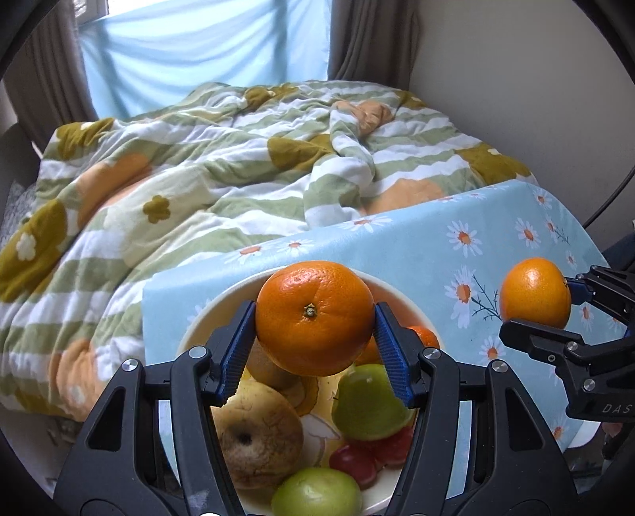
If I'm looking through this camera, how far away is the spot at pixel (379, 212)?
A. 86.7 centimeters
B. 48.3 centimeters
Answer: B
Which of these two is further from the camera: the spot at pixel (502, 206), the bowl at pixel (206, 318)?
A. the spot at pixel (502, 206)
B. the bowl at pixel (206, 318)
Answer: A
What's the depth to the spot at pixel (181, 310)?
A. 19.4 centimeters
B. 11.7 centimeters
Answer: A
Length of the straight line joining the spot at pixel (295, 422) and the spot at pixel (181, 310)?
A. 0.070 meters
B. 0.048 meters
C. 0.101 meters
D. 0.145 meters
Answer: D
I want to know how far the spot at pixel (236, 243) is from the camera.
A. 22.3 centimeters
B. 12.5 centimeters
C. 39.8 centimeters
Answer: C
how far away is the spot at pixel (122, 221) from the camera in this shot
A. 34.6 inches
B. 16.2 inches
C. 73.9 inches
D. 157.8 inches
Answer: B
